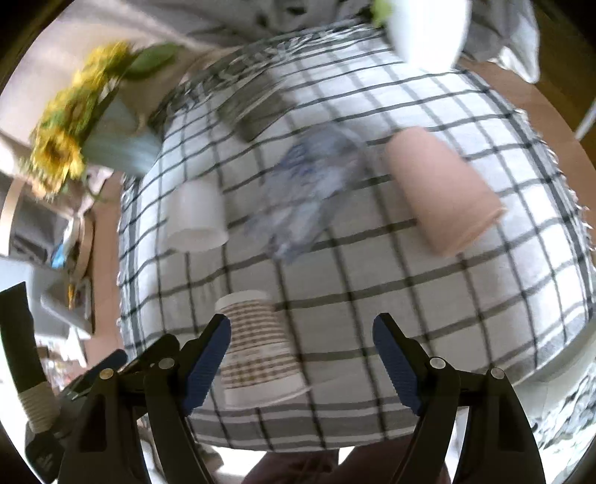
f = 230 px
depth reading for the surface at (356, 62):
27.0 cm
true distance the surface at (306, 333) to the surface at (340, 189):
13.2 cm
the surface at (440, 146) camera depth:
14.9 cm
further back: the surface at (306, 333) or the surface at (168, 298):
the surface at (168, 298)
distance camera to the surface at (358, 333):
19.2 cm
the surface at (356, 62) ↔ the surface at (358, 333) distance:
39.7 cm
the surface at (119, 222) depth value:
35.6 cm
